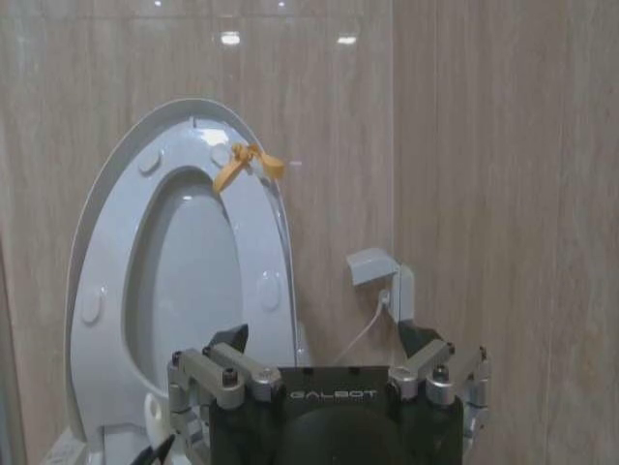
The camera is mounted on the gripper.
Distance from camera: which is greater, the surface at (477, 113) or the surface at (364, 79)?

surface at (364, 79)

distance camera the surface at (32, 371)
[centimeters] Number only.

87.8

Find the distance between the surface at (525, 135) and the camera. [centimeters] Number only.

40.4

please estimate depth for the surface at (474, 82)
[centimeters] Number only.

51.4

